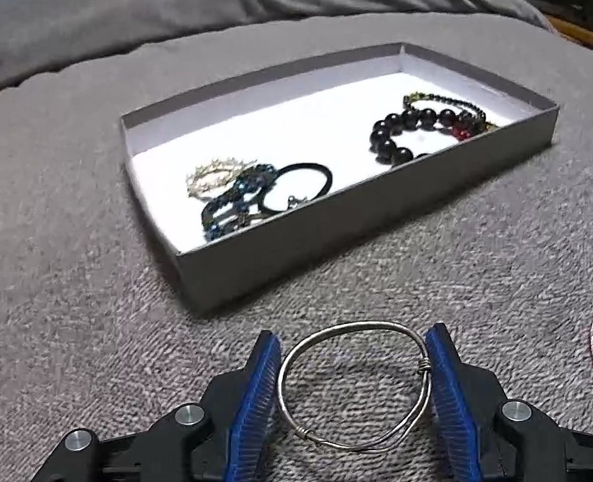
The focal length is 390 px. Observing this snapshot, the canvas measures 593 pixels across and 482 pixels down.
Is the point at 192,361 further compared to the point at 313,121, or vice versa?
the point at 313,121

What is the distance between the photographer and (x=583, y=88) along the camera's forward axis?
0.365m

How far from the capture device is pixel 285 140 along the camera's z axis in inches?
11.15

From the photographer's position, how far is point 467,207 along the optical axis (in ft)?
0.677

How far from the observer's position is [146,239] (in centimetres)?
21.5

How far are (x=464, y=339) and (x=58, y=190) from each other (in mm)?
296

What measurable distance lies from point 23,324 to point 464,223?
24.6 centimetres

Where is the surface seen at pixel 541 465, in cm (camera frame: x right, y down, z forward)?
(4.3, 4.2, 5.3)

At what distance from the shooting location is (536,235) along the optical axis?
0.182 metres

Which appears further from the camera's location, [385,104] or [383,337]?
[385,104]

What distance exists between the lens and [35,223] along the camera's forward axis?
239 millimetres

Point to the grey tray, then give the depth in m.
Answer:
(355, 229), 0.189 m

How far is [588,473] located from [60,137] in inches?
17.85

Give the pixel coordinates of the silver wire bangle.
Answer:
(355, 385)

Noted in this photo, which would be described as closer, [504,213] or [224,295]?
[224,295]

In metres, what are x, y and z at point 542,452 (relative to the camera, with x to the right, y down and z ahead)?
(0.045, 0.041, 0.056)

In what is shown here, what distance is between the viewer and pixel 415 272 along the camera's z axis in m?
0.173

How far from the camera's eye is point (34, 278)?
19.7 cm

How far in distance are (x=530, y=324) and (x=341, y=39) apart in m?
0.507
